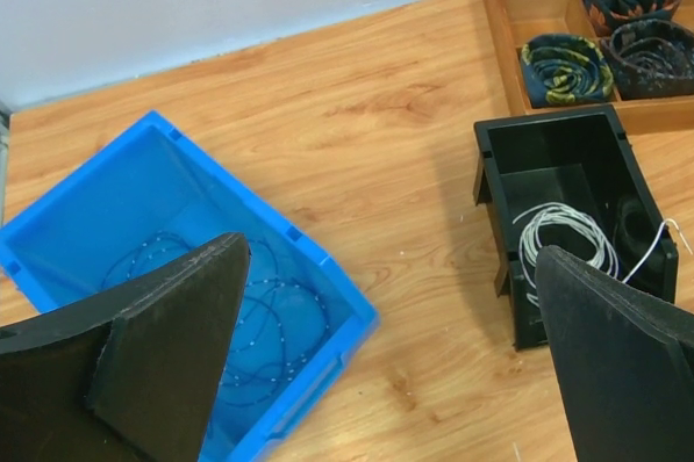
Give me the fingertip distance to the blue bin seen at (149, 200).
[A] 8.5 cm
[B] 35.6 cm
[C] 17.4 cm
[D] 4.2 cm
B
